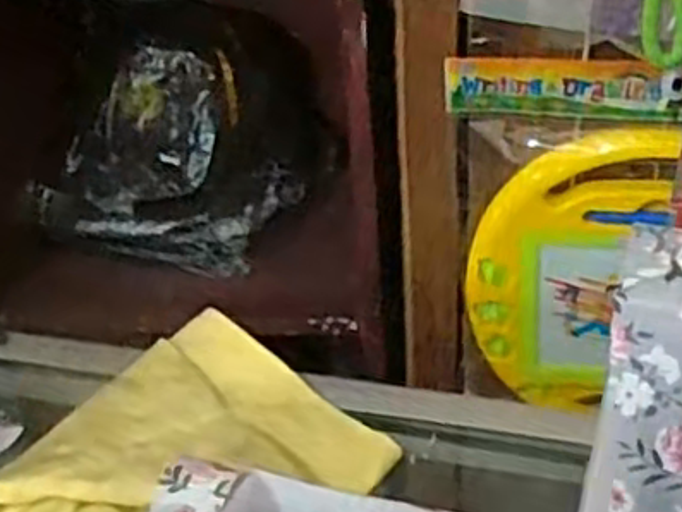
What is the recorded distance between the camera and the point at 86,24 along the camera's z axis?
886 millimetres

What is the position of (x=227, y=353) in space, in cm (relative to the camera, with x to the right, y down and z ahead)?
(-6.7, 5.8, 61.1)

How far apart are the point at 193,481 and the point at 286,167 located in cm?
53.5

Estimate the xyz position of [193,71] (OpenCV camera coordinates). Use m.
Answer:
(-0.134, -0.169, 0.922)

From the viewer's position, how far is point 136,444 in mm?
540

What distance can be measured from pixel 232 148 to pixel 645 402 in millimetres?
573

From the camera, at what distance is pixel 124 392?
1.883 ft

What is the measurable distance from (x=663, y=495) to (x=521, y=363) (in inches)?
13.35

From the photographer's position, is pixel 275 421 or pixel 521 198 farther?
pixel 521 198

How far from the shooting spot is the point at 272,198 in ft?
3.18

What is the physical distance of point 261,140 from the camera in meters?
0.95

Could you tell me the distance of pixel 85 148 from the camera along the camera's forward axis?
0.93 metres

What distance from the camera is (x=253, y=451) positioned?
536mm

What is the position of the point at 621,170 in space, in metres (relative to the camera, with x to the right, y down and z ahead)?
(0.205, -0.062, 0.718)

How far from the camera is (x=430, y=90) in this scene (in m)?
0.72

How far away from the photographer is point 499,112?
71.3cm

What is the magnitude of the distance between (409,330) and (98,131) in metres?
0.34

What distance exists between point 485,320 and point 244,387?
28.0 centimetres

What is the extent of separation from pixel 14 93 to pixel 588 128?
493mm
